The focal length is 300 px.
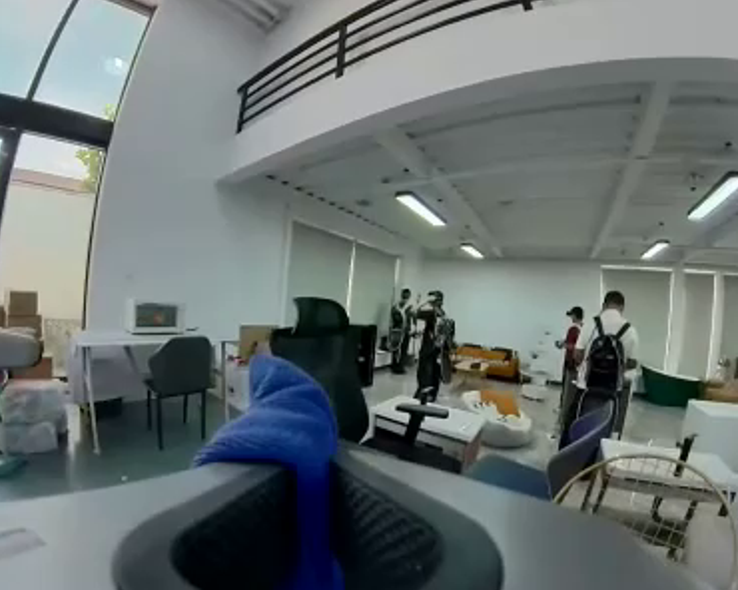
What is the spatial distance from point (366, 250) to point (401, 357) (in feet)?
6.817

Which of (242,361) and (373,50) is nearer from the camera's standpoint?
(373,50)

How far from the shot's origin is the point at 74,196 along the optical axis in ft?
6.646

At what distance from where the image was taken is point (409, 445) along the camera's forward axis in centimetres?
128.0

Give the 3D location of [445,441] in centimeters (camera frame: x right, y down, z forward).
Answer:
(41.0, 74.5, 146.1)

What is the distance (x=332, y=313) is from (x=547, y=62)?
165.9 cm

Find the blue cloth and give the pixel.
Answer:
[286,437]

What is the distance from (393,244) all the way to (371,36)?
13.758ft

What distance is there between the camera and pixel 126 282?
7.486ft

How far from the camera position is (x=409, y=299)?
18.395 feet

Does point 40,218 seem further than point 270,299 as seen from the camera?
No

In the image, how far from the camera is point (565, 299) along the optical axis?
5.039 meters

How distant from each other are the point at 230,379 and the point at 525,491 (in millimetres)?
2652

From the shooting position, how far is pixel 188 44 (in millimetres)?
2466

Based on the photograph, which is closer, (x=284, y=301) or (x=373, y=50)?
(x=373, y=50)

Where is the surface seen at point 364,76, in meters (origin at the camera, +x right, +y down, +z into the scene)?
(0.010, -1.526, 1.873)

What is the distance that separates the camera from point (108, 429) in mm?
1582

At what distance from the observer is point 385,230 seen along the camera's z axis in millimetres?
5784
